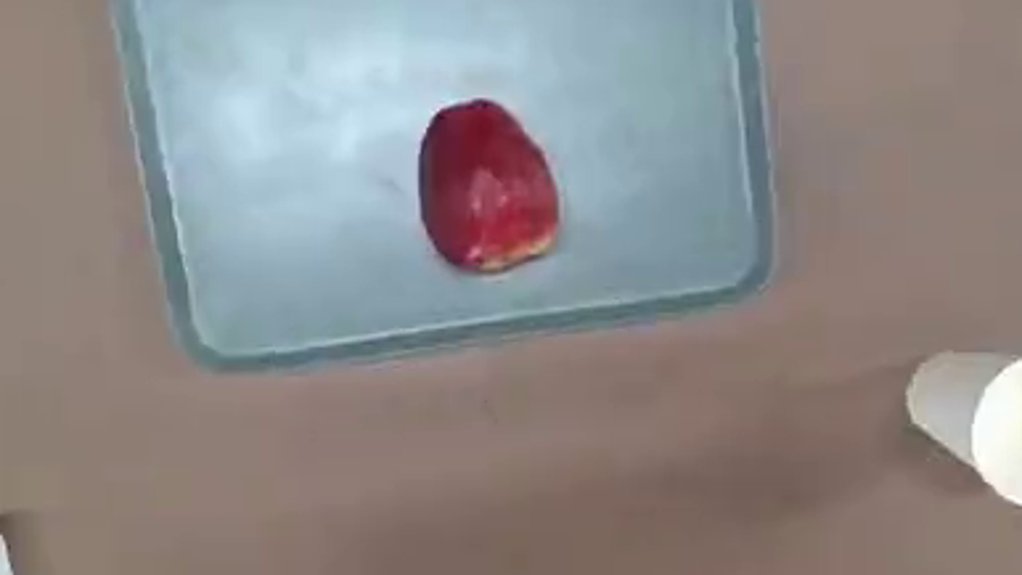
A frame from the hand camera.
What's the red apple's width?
7.1 centimeters
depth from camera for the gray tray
56.5 centimeters
